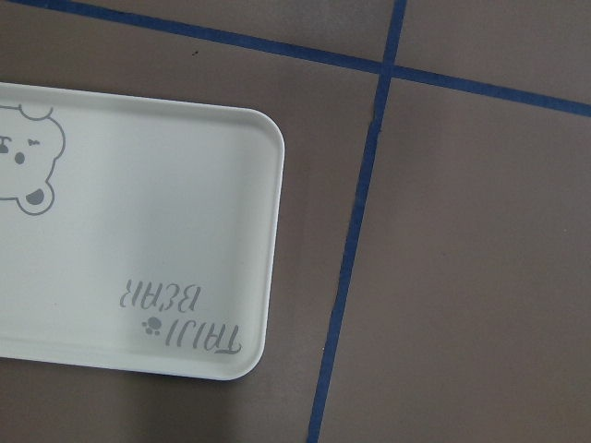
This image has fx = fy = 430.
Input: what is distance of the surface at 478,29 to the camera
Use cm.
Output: 35.9 cm.
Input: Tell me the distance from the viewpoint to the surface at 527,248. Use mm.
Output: 366 mm.
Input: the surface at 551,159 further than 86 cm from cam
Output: No.
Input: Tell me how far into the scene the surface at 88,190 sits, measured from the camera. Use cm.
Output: 35.7 cm.
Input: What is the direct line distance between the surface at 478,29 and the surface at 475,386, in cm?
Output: 30.5 cm.
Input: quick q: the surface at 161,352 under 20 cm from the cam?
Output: No.
